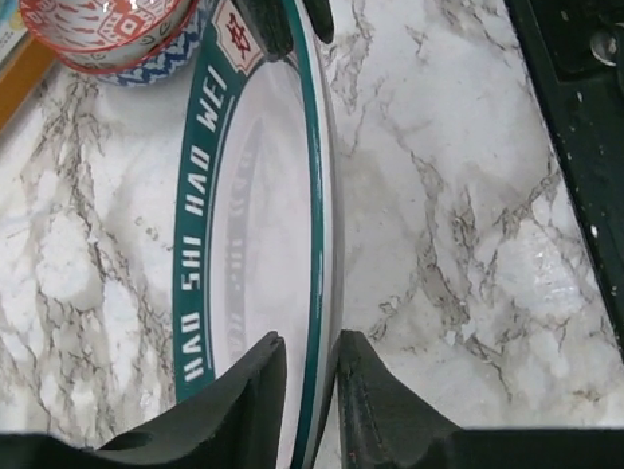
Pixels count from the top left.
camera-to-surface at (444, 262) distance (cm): 30.4
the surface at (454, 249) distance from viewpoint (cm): 30.5
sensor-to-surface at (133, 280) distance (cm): 35.6
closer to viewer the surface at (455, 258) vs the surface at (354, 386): surface at (354, 386)
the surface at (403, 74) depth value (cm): 35.5
